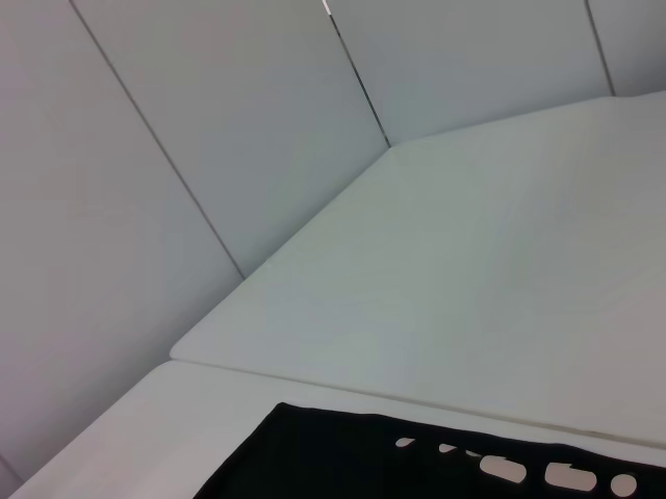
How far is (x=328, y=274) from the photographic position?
2.650 ft

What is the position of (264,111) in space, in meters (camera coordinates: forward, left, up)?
(0.964, 0.113, 0.214)

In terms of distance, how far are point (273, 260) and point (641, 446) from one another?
0.638 m

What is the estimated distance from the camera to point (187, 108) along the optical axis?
0.882 meters

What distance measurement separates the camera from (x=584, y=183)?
0.695 metres

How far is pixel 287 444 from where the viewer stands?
0.536m

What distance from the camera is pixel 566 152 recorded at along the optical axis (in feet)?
2.568

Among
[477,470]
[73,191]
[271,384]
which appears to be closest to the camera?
[477,470]

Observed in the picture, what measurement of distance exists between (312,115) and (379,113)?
14.2cm

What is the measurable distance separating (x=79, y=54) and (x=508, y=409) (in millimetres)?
657

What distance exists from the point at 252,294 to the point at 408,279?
264 millimetres

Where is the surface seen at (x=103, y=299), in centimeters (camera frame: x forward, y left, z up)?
(82.6, 30.7, -6.3)

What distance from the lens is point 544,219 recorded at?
0.667 m

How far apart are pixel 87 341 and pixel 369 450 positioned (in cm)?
48.0

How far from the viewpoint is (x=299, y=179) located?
3.333 feet

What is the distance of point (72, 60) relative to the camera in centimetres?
78.1

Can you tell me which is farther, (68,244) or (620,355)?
(68,244)

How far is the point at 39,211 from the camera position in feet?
2.523

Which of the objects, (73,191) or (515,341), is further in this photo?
(73,191)

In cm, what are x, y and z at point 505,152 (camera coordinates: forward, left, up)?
(87.5, -23.0, 13.7)

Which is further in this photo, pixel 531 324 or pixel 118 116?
pixel 118 116

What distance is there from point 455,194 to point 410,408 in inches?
15.45

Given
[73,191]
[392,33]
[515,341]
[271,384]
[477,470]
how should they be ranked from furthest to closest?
[392,33] → [73,191] → [271,384] → [515,341] → [477,470]
